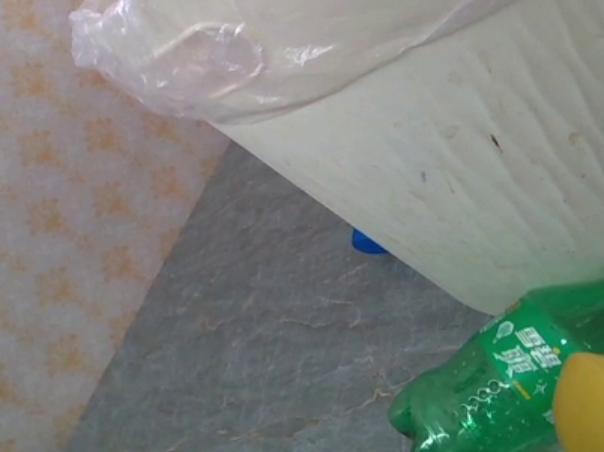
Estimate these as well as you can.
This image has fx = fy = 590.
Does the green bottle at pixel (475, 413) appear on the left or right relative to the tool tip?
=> right
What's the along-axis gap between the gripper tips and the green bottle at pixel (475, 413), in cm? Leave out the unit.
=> 13.5
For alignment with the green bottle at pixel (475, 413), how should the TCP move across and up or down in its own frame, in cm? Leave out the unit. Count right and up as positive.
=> [10.5, -16.5]
